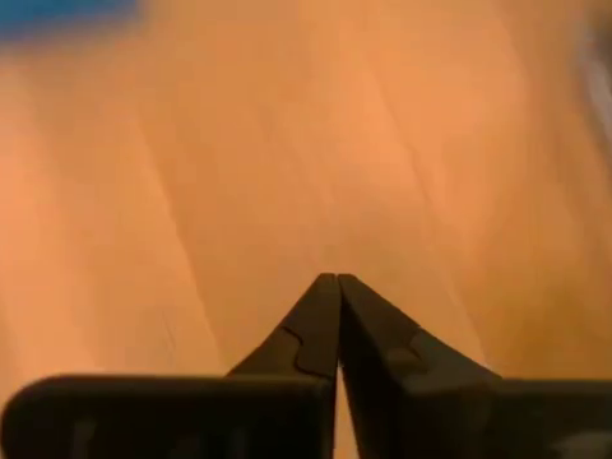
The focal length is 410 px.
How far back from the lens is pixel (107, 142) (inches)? Pixel (107, 142) sits about 6.7in away.
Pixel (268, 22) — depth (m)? I'd say 0.159m.
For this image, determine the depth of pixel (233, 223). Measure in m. Pixel (233, 223) sits about 0.160m away.
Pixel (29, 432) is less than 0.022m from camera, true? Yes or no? No
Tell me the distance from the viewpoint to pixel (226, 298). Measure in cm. The depth is 16.0cm.
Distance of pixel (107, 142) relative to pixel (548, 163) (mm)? Just about 169mm.
